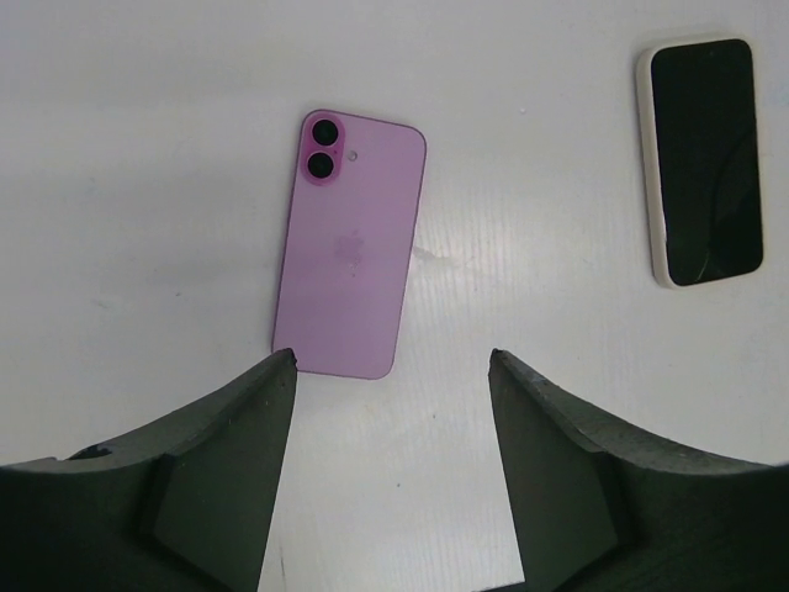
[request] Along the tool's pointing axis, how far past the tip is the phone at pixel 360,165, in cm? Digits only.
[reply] 14.8
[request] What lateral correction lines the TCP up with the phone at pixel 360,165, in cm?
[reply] 1.9 left
